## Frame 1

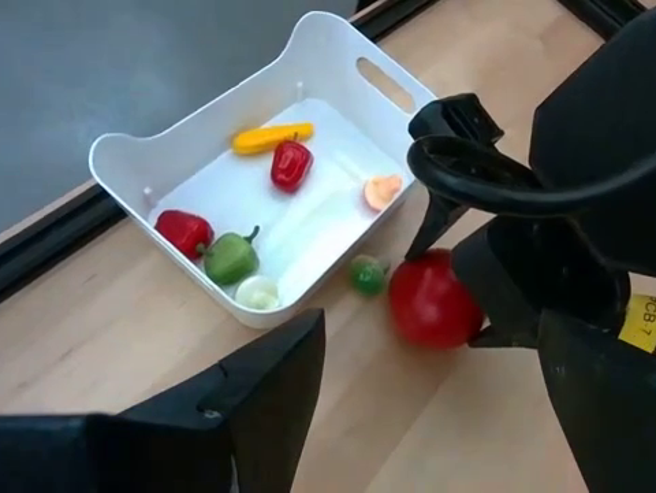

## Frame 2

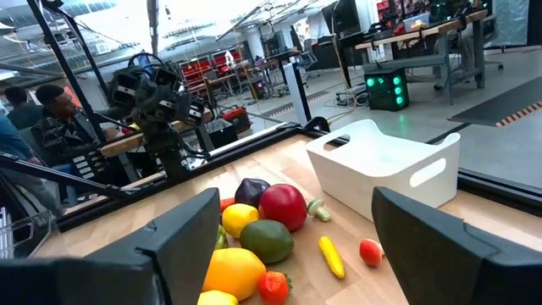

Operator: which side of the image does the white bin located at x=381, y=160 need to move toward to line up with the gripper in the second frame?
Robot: left
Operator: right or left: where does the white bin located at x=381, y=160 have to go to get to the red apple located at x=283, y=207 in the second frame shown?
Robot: left
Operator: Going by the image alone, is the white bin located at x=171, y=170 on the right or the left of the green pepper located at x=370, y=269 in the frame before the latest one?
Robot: left
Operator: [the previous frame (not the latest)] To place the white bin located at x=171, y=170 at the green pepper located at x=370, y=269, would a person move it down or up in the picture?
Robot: down
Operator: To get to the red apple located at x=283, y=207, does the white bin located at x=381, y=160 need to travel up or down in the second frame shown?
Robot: down
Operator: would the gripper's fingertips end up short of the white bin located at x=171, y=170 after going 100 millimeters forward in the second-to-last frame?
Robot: yes
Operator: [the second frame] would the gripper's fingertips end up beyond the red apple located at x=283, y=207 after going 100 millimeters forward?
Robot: no
